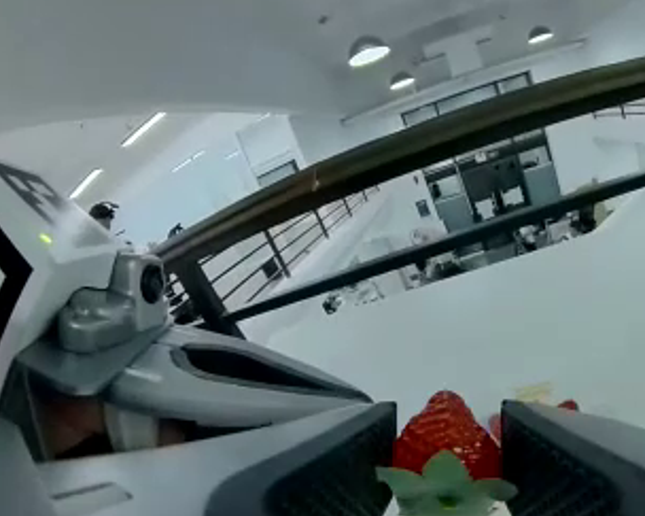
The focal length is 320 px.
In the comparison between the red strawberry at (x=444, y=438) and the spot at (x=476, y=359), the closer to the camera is the red strawberry at (x=444, y=438).
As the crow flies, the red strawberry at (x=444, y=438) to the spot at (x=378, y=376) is 0.31 m.
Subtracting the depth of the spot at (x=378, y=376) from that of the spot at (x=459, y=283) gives 0.10 m.
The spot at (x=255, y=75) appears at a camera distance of 4.29 m.
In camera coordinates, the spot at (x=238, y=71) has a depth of 4.02 m.
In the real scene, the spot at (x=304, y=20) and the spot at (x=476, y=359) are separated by 4.86 m, point to point.
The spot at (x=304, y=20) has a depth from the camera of 3.88 m.
